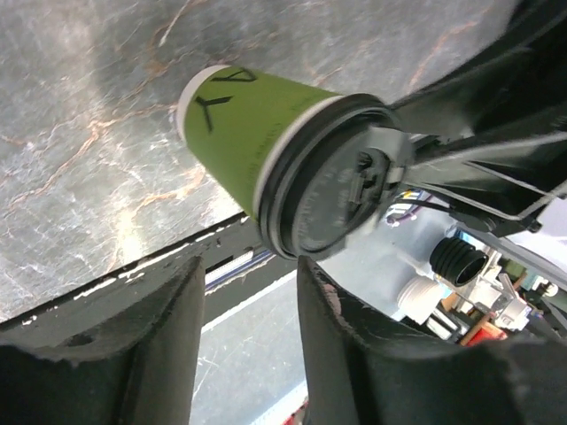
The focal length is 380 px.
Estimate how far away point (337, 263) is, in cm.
52.1
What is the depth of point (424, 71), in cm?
40.6
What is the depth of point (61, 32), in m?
0.178
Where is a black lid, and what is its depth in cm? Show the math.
Pixel: (327, 188)
Edge pixels: (265, 243), (393, 116)
Span in the image = √((393 - 265)² + (243 - 116)²) = 180 px
Actual span ≈ 8.3 cm
Distance = focal length · actual span / span in the image = 380 · 8.3 / 180 = 17.5 cm
